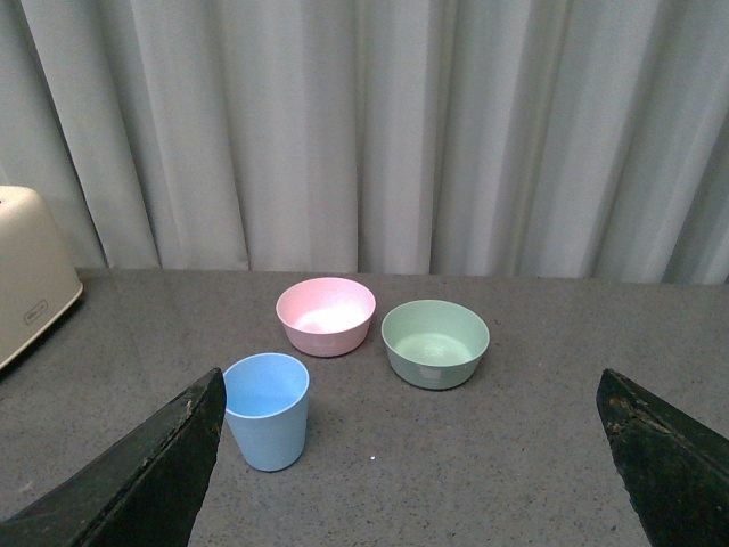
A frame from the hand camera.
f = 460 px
In this image, is the pale green round bowl at pixel (436, 339) narrower than 1.8 inches? Answer in JSON. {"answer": false}
Quick check: how far is the pale green round bowl at pixel (436, 339) from the pink round plastic bowl at pixel (325, 312), in inches? Answer in JSON. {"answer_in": 6.0}
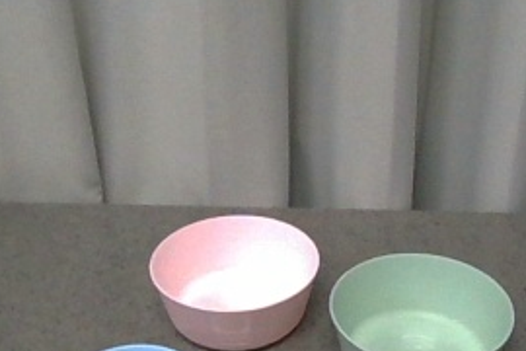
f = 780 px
Quick check: how far is the pale green round bowl at pixel (423, 320) from the pink round plastic bowl at pixel (232, 275), in inches? Answer in JSON. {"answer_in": 6.0}
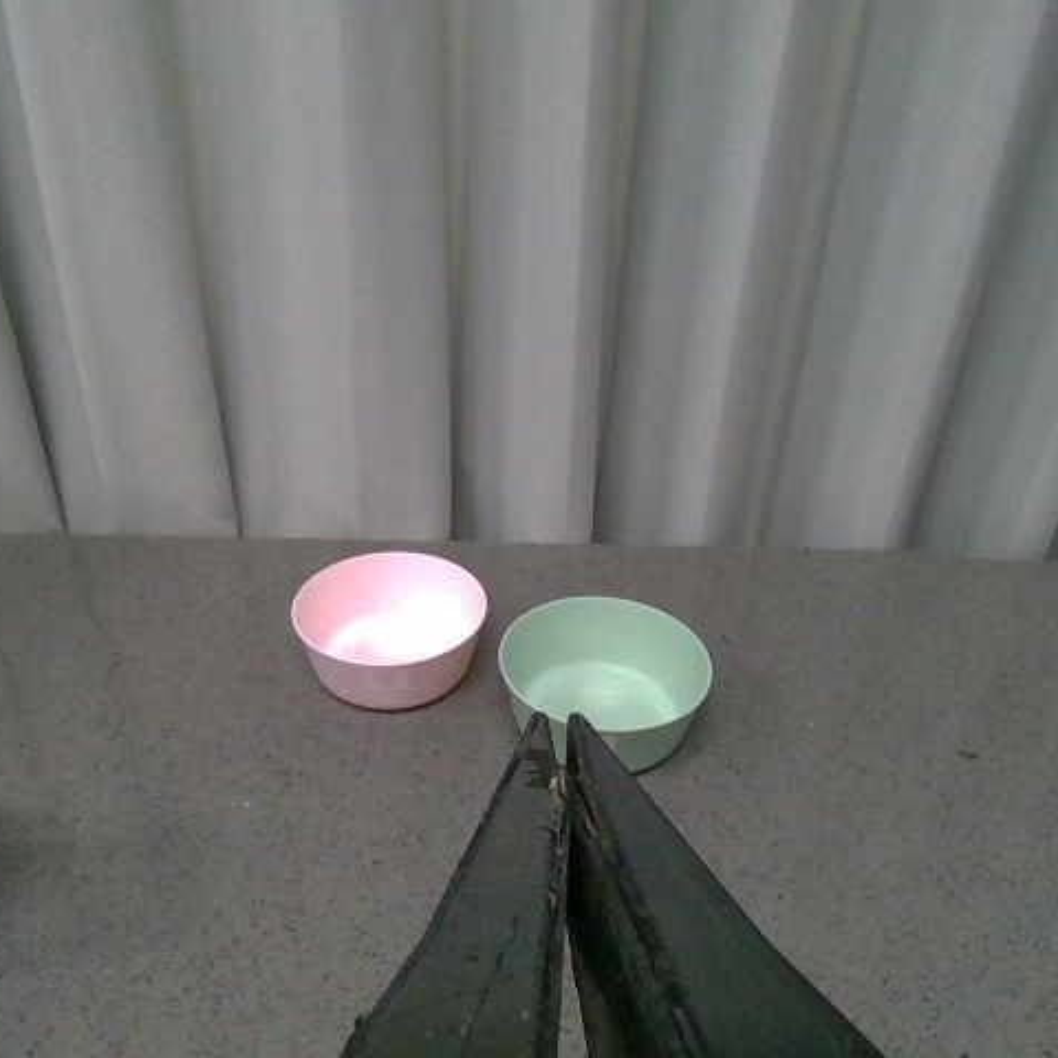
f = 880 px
Quick check: how far is the pink round plastic bowl at pixel (389, 622) from the pale green round bowl at pixel (609, 660), in inches? Answer in JSON. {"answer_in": 5.9}
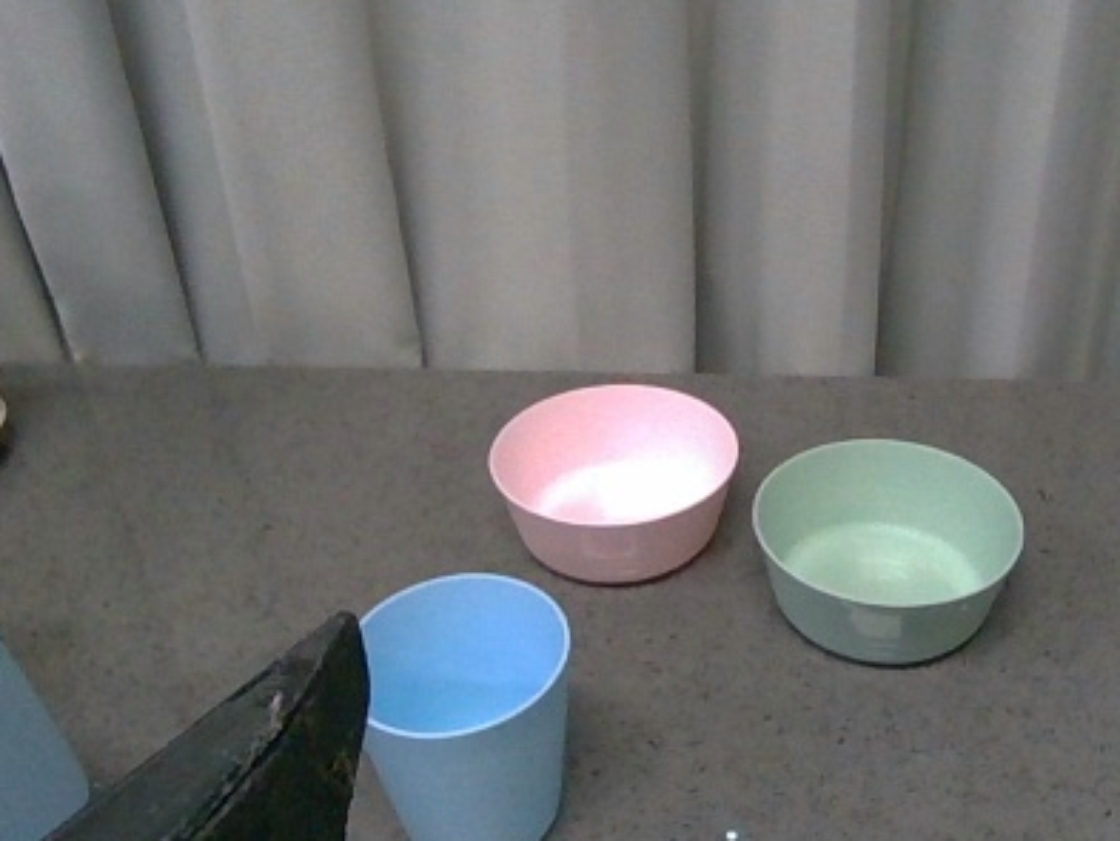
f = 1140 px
Quick check: how far is the pink round plastic bowl at pixel (611, 474) from the pale green round bowl at pixel (890, 540), in inches? Answer in JSON. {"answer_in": 6.0}
